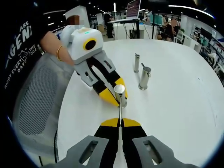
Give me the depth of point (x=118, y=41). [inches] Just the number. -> 18.8
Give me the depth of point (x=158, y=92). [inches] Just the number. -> 7.3
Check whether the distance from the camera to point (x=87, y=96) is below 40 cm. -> Yes.
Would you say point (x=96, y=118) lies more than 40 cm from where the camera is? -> No.
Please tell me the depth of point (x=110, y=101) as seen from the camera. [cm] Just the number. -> 14.5
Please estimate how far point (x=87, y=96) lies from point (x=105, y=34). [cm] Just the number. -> 462.6
